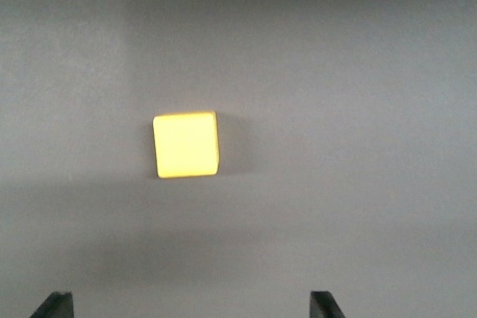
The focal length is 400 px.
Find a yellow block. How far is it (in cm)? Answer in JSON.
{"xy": [184, 136], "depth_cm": 32.4}
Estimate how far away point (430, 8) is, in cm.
35.2
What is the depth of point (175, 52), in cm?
36.5
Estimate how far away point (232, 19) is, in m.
0.36
